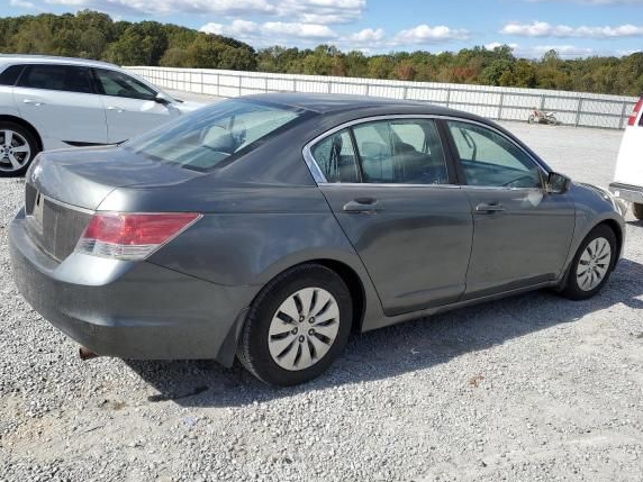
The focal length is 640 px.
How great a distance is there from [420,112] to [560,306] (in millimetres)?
2160

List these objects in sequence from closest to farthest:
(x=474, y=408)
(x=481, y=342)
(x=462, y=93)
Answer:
(x=474, y=408) → (x=481, y=342) → (x=462, y=93)

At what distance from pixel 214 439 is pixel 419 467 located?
3.17 ft

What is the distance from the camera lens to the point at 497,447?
3126 mm

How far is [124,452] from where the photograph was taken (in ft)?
9.43

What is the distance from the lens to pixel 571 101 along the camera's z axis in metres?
28.1

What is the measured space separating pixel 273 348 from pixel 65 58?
7484mm

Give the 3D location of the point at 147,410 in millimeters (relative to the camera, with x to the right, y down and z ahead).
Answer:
(-879, 859, 3234)

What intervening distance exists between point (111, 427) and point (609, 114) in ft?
94.8

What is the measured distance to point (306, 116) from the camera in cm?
367

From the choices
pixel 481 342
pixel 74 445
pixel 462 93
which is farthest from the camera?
pixel 462 93

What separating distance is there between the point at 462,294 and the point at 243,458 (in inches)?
76.8

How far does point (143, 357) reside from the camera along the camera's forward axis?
3.09 metres

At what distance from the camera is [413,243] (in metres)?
3.79

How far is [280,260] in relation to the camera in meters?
3.20

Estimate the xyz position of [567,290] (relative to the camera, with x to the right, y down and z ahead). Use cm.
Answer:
(200, 40, 520)

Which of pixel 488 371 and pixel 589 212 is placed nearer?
pixel 488 371

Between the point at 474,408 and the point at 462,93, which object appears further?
the point at 462,93

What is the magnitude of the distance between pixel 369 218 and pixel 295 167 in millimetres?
516

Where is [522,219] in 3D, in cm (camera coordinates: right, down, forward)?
(139, -15, 442)

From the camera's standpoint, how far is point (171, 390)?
3452 mm

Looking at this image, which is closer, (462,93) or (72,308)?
(72,308)

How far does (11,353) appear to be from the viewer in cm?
369
